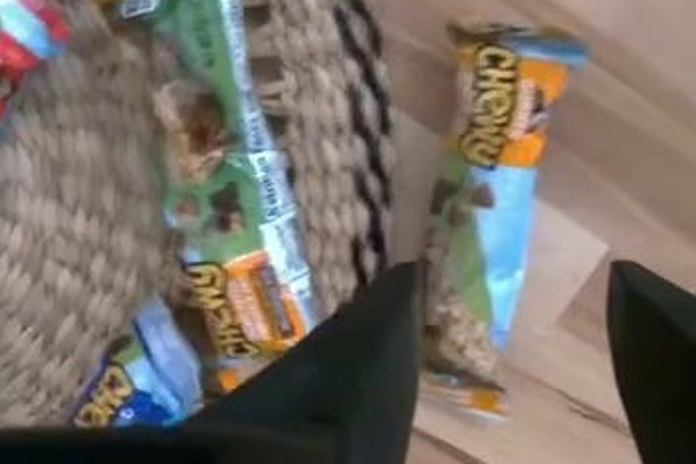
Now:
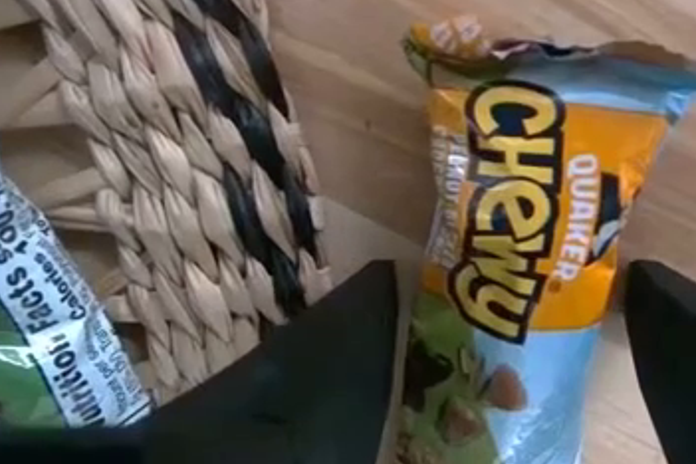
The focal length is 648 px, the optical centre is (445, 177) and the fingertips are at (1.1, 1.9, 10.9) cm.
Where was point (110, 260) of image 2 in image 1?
[282, 130]
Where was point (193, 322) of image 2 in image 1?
[321, 169]
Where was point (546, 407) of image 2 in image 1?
[505, 207]
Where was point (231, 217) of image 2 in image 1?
[348, 112]
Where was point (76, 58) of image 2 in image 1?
[283, 23]
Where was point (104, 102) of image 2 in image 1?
[293, 46]
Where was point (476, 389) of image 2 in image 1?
[470, 196]
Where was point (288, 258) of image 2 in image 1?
[374, 138]
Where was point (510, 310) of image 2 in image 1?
[489, 153]
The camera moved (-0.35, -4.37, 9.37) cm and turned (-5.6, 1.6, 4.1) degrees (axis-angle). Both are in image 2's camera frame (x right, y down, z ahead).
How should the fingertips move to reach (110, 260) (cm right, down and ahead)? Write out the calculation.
In image 1: (282, 130)
Lens distortion: small
Corrected for the turn = (282, 130) rotated by (5.6, -1.6, -4.1) degrees = (255, 78)
Parallax in y = 78 - 260 = -182 px
Pixels from centre = 78 - 177 = -99 px
Depth = (focal length * move down - pixels from centre * move ahead) / parallax = (648 * (-4.37) - (-99) * 9.37) / (-182) = (-2831.76 - (-927.63)) / (-182) = -1904.13 / (-182) = 10.5 cm
Right of the camera = (x - centre x) * depth / focal length = (110 - 445) * 10.5 / 648 = -5.4 cm
Down from the camera = (y - centre y) * depth / focal length = (260 - 177) * 10.5 / 648 = 1.3 cm
From the fingertips = (right, down, depth) - fingertips = (-5.4, 1.3, 10.5) - (1.1, 1.9, 10.9) = (-6.5, -0.6, -0.4) cm
Would closing now pinch that exact spot? no
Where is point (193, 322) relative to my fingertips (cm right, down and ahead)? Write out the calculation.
In image 1: (321, 169)
Lens distortion: small
Corrected for the turn = (321, 169) rotated by (5.6, -1.6, -4.1) degrees = (299, 115)
Parallax in y = 115 - 322 = -207 px
Pixels from centre = 115 - 177 = -62 px
Depth = (focal length * move down - pixels from centre * move ahead) / parallax = (648 * (-4.37) - (-62) * 9.37) / (-207) = (-2831.76 - (-580.94)) / (-207) = -2250.82 / (-207) = 10.9 cm
Right of the camera = (x - centre x) * depth / focal length = (193 - 445) * 10.9 / 648 = -4.2 cm
Down from the camera = (y - centre y) * depth / focal length = (322 - 177) * 10.9 / 648 = 2.4 cm
From the fingertips = (right, down, depth) - fingertips = (-4.2, 2.4, 10.9) - (1.1, 1.9, 10.9) = (-5.3, 0.5, 0.0) cm
Would closing now pinch that exact spot? no
